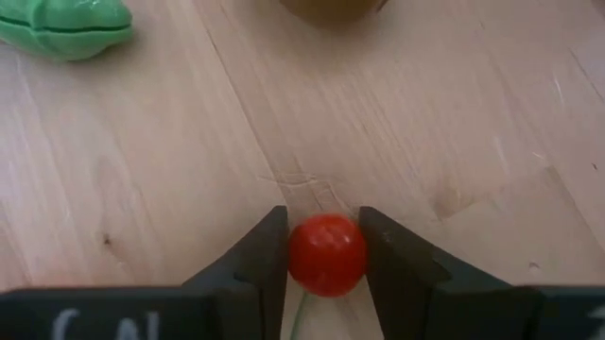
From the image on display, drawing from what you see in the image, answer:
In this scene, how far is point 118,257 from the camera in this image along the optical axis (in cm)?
11.0

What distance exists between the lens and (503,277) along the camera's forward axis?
108 mm

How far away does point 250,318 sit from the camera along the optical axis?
0.151 ft

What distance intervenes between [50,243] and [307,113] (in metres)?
0.106

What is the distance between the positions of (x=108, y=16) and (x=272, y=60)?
58 mm

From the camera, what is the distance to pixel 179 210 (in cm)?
11.2

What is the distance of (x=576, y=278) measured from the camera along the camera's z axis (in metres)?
0.108

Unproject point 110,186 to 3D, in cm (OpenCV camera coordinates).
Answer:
(-7.1, 0.7, 11.3)

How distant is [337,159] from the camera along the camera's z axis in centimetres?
11.3

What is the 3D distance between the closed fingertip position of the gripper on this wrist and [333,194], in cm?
0.9

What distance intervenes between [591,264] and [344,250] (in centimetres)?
9.2

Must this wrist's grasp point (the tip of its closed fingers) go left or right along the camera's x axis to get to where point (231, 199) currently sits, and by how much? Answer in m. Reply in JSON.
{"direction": "left", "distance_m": 0.036}

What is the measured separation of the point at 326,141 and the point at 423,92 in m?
0.041

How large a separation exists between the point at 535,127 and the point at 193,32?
0.441ft

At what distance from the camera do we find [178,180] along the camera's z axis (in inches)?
4.43

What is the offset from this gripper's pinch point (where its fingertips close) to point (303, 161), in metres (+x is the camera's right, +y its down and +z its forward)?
(-0.010, -0.021, 0.004)

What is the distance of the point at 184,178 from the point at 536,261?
5.15 inches

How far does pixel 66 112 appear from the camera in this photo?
115mm

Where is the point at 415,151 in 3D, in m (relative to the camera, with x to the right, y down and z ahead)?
(0.042, -0.006, 0.113)

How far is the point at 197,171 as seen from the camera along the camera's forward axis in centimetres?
11.3

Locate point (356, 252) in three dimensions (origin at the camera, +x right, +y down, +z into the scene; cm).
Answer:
(1.7, 2.6, 9.5)

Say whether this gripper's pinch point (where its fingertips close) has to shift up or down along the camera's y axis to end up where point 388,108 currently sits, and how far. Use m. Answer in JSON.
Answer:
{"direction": "up", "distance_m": 0.041}
